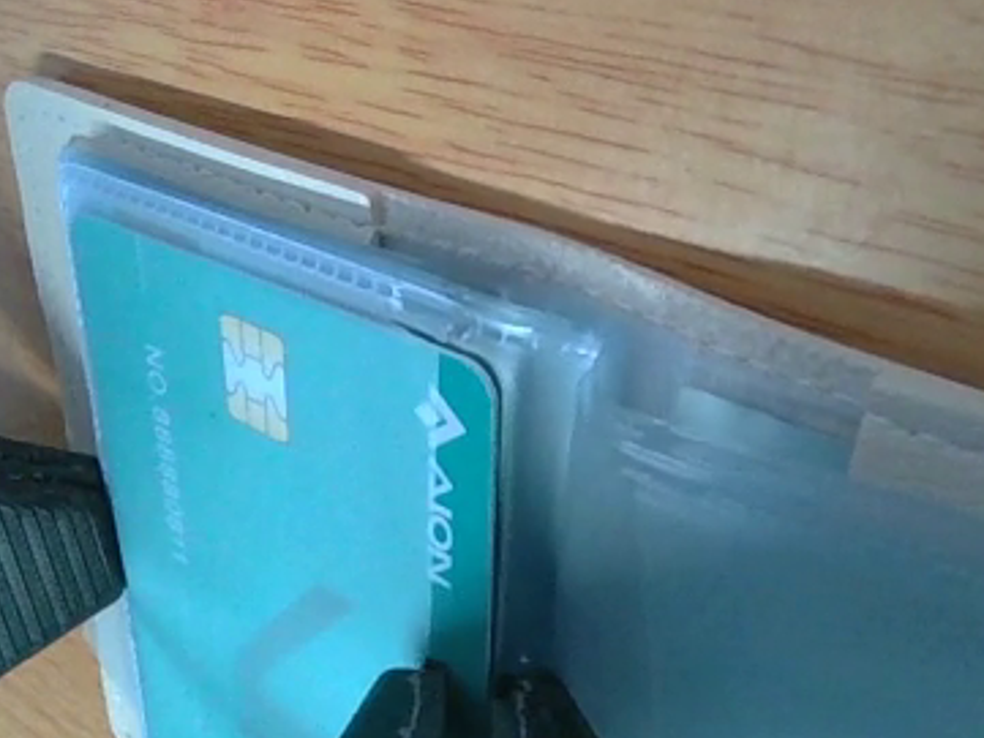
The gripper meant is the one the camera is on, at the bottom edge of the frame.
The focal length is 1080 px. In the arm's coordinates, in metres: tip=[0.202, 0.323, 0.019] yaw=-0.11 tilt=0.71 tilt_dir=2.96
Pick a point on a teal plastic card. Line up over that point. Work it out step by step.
Teal plastic card: at (295, 450)
Spot straight below the gripper: (467, 725)
Gap right in the image: about -0.018 m
Gap up in the image: about 0.021 m
Image right, in the arm's axes = (cos(yaw), sin(yaw)) = (cos(-0.11), sin(-0.11)) = (0.994, -0.110)
Image up, in the arm's axes = (-sin(yaw), cos(yaw)) = (0.110, 0.994)
Move = gap right * image right + gap up * image up = -0.018 * (0.994, -0.110) + 0.021 * (0.110, 0.994) = (-0.016, 0.023) m
New position = tip + move = (0.202, 0.323) + (-0.016, 0.023) = (0.186, 0.346) m
Distance to move = sqrt((-0.016)^2 + 0.023^2) = 0.028 m
Lined up to begin with (within 0.02 m)? 0.028 >= 0.02, so no
